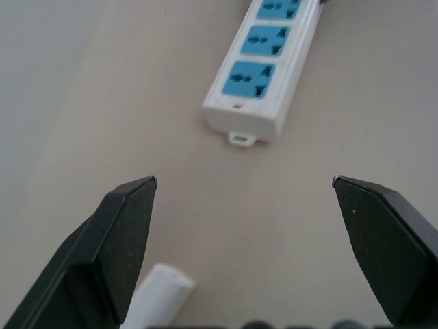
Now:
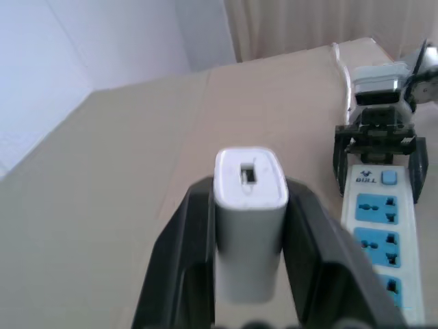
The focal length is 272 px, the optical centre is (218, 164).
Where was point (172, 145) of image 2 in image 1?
out of view
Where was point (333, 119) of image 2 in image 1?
out of view
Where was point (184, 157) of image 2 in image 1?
out of view
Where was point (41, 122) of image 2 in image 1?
out of view
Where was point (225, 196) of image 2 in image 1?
moved
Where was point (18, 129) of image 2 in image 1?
out of view
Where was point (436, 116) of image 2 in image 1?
out of view
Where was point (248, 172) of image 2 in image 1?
moved
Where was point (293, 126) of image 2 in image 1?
out of view
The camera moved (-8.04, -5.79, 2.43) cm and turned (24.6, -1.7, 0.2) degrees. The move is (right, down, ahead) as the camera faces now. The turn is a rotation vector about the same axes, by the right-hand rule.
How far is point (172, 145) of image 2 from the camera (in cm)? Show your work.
Match in image 1: out of view, so can't triangulate
Depth by eye ≈ 49.0 cm
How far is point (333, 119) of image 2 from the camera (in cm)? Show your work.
Match in image 1: out of view, so can't triangulate
Depth by eye ≈ 42.1 cm
